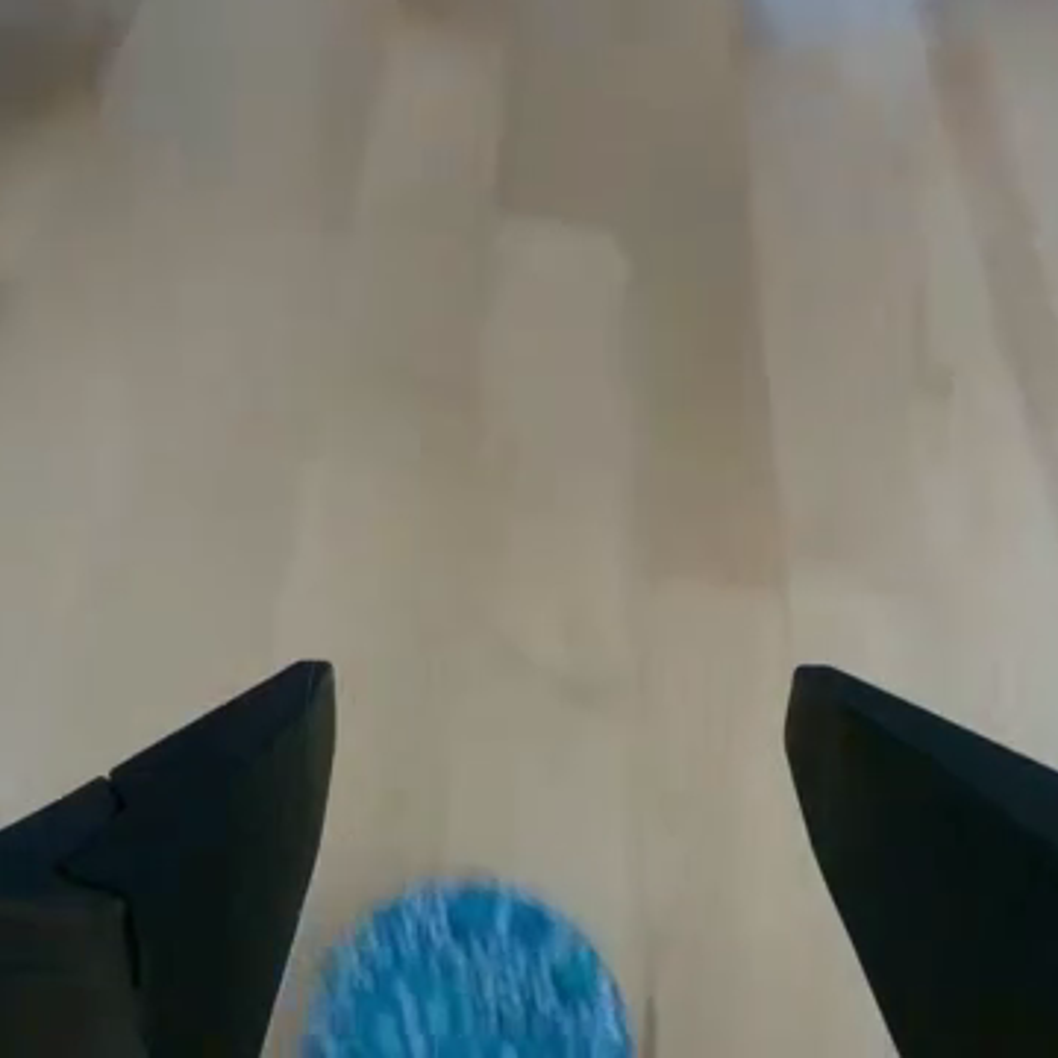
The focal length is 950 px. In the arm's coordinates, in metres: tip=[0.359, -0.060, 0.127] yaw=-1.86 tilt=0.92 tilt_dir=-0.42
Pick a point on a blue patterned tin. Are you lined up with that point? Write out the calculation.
Blue patterned tin: pixel (462, 971)
Where the gripper would land if lowered straight down: (439, 885)
Error right in the image ≈ 0.005 m
Error up in the image ≈ -0.016 m
Image right, in the arm's axes = (cos(yaw), sin(yaw)) = (cos(-1.86), sin(-1.86)) = (-0.285, -0.958)
Image up, in the arm's axes = (-sin(yaw), cos(yaw)) = (0.958, -0.285)
Move = error right · image right + error up · image up = 0.005 · (-0.285, -0.958) + (-0.016) · (0.958, -0.285) = (-0.017, 0.000) m
Goal = tip + move = (0.359, -0.060) + (-0.017, 0.000) = (0.342, -0.060) m
Length of the move = √((-0.017)² + 0.000²) = 0.017 m
Lined up (within 0.02 m)? 0.017 < 0.02, so yes
